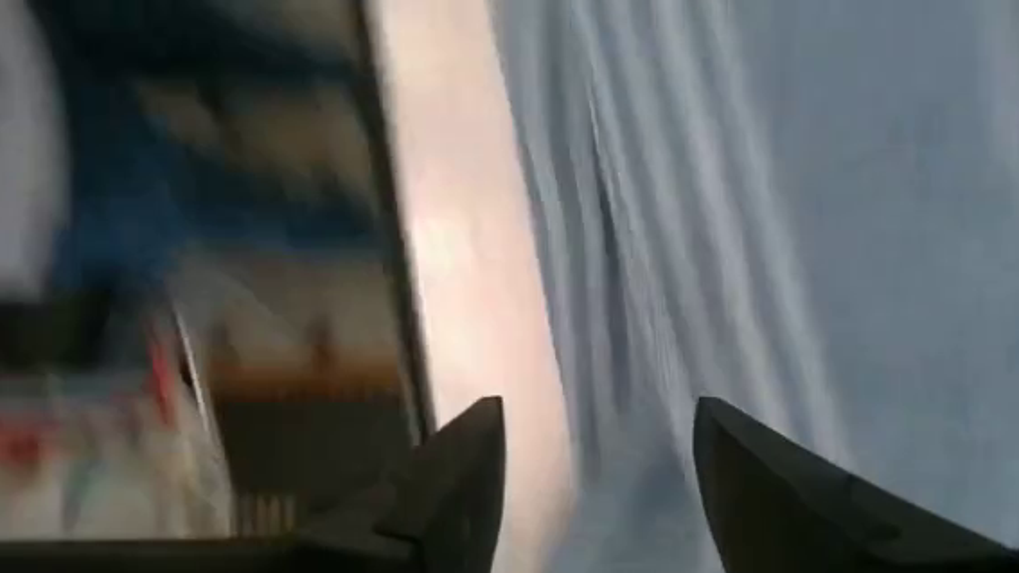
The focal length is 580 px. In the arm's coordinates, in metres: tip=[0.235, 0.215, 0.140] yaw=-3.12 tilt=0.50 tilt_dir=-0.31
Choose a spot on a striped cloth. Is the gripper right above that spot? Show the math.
Striped cloth: at (822, 167)
Spot straight below the gripper: (737, 309)
Gap right in the image ≈ 0.026 m
Gap up in the image ≈ 0.054 m
Image right, in the arm's axes = (cos(yaw), sin(yaw)) = (cos(-3.12), sin(-3.12)) = (-1.000, -0.022)
Image up, in the arm's axes = (-sin(yaw), cos(yaw)) = (0.022, -1.000)
Move = gap right · image right + gap up · image up = 0.026 · (-1.000, -0.022) + 0.054 · (0.022, -1.000) = (-0.025, -0.055) m
New position = tip + move = (0.235, 0.215) + (-0.025, -0.055) = (0.210, 0.160) m
Distance to move = √((-0.025)² + (-0.055)²) = 0.060 m
Lined up (within 0.02 m)? 0.060 ≥ 0.02, so no
